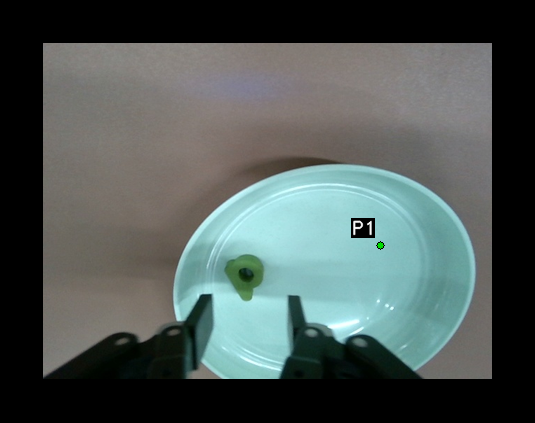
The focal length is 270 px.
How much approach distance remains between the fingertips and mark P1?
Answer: 27 millimeters more.
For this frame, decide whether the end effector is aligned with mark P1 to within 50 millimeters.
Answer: No
